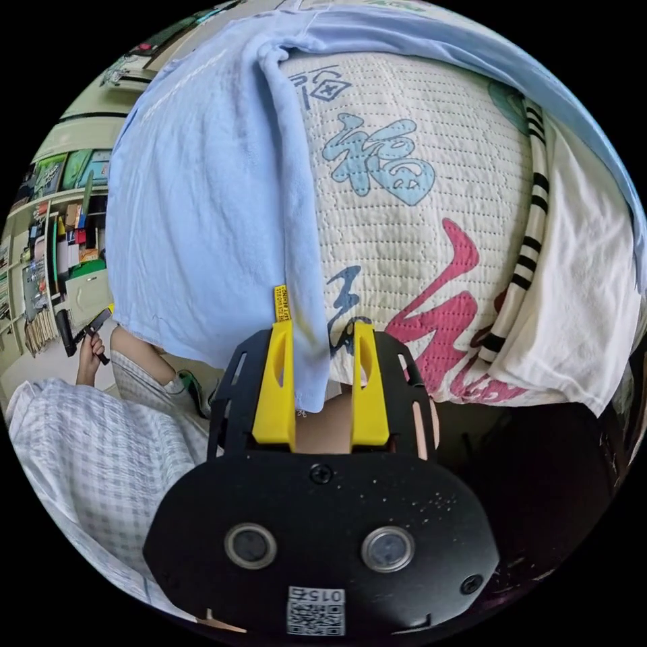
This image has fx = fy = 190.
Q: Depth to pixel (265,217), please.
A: 148 mm
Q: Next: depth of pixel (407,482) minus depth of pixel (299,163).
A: -81 mm
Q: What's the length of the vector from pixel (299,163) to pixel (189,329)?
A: 244 mm
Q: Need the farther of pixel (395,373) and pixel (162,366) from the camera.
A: Pixel (162,366)
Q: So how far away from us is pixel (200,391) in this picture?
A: 485 mm
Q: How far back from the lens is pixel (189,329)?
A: 227 mm
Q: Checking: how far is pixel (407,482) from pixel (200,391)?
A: 619 mm
